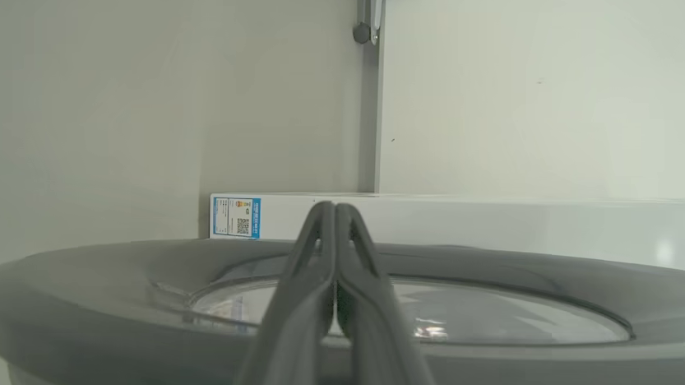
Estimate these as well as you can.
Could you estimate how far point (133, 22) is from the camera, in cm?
54.1cm.
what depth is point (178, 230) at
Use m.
0.631m.
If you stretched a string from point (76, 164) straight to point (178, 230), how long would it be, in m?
0.190m.
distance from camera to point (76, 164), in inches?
19.0in.
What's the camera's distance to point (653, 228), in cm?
43.4cm.
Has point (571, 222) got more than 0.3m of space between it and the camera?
Yes.
